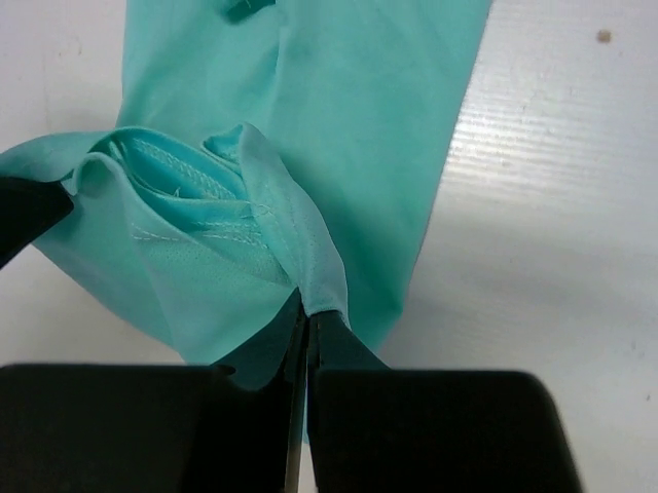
Find any hem and give the pixel. Answer "null" if you can't see it.
185,195
From the point at 526,82, how far is the point at 35,184?
23.3 cm
